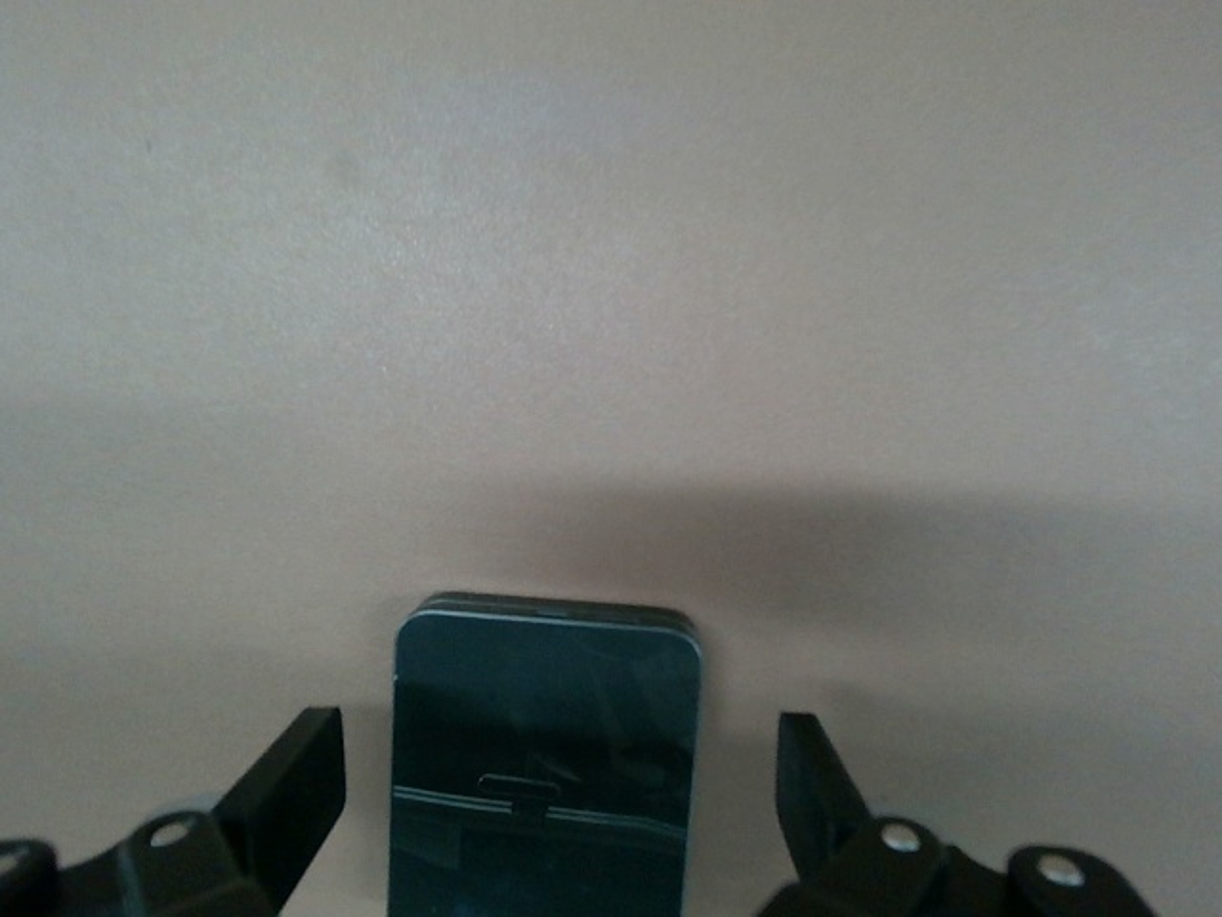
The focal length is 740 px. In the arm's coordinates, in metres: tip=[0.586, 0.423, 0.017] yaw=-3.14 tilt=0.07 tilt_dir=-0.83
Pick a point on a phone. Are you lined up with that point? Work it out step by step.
Phone: at (545, 755)
Where the gripper would land: (570, 718)
Offset right in the picture ≈ -0.006 m
Offset up in the picture ≈ -0.009 m
Picture right, in the arm's axes = (cos(yaw), sin(yaw)) = (cos(-3.14), sin(-3.14)) = (-1.000, -0.002)
Picture up, in the arm's axes = (-sin(yaw), cos(yaw)) = (0.002, -1.000)
Move = offset right × picture right + offset up × picture up = -0.006 × (-1.000, -0.002) + (-0.009) × (0.002, -1.000) = (0.006, 0.009) m
Goal = tip + move = (0.586, 0.423) + (0.006, 0.009) = (0.592, 0.432) m
Distance to move = √(0.006² + 0.009²) = 0.011 m
Lined up (within 0.02 m)? 0.011 < 0.02, so yes
